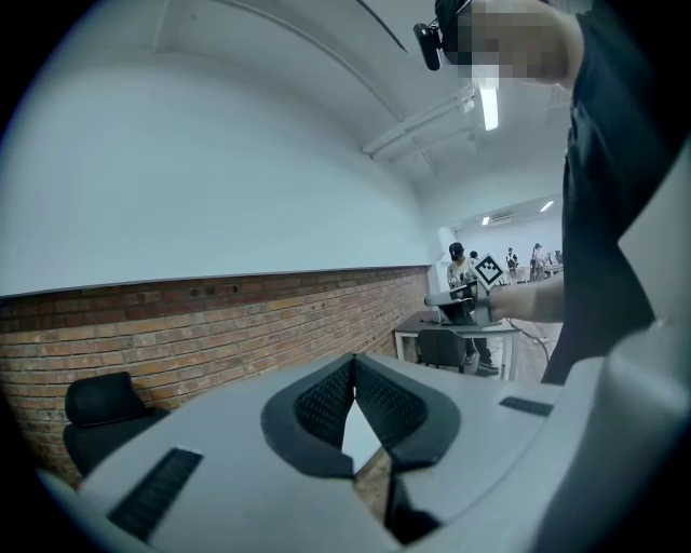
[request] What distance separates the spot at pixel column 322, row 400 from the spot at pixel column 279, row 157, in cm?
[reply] 117.2 centimeters
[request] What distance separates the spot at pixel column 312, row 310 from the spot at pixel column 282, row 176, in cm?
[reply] 84.9 centimeters
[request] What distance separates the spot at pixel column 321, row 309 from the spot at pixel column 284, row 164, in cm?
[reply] 96.5 centimeters
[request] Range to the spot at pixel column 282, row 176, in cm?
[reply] I'd estimate 83.7 centimeters.
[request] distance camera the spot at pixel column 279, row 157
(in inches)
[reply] 32.7 inches or so.
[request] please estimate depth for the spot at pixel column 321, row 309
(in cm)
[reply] Maybe 108.4 centimeters.
